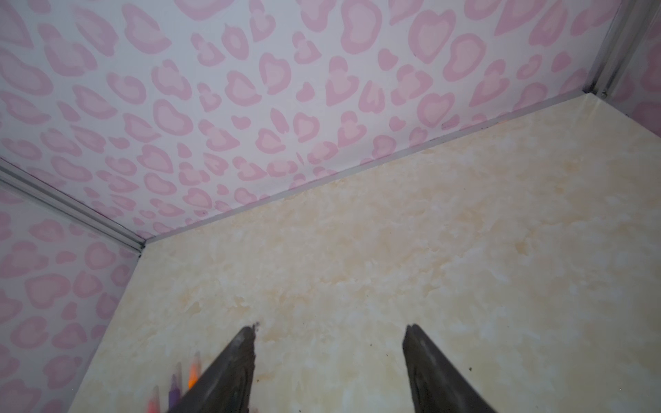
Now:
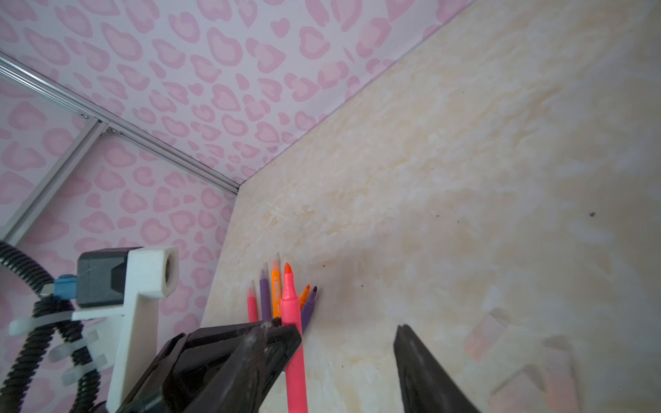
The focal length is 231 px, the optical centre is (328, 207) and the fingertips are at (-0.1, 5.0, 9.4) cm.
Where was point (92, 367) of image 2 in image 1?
out of view
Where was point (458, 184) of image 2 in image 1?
[386, 317]
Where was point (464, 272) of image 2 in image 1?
[391, 407]
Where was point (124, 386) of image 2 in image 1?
out of view
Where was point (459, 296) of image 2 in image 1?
out of view
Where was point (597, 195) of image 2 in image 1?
[472, 353]
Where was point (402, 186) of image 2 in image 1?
[342, 305]
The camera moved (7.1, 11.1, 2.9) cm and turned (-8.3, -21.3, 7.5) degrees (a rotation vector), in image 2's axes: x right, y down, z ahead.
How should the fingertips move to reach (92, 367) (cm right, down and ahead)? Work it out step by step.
In image 1: out of view, so can't triangulate
Depth by eye ≈ 14.6 cm
Right of the camera ≈ -15.0 cm
Down from the camera ≈ 9.5 cm
Offset = (right, down, depth) - fingertips = (-15.0, 9.5, 14.6) - (-0.1, 5.0, 9.4) = (-14.9, 4.5, 5.2) cm
Would the fingertips close on that exact spot? no
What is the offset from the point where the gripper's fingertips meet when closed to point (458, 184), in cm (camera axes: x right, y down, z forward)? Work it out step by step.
In image 1: (386, 317)
Lens distortion: small, but non-square pixels can throw off triangulation
Depth by eye ≈ 27.4 cm
Right of the camera ≈ 15.4 cm
Down from the camera ≈ -2.5 cm
Offset = (right, down, depth) - fingertips = (15.4, -2.5, 27.4) - (-0.1, 5.0, 9.4) = (15.5, -7.5, 18.0) cm
Would the fingertips close on that exact spot? no
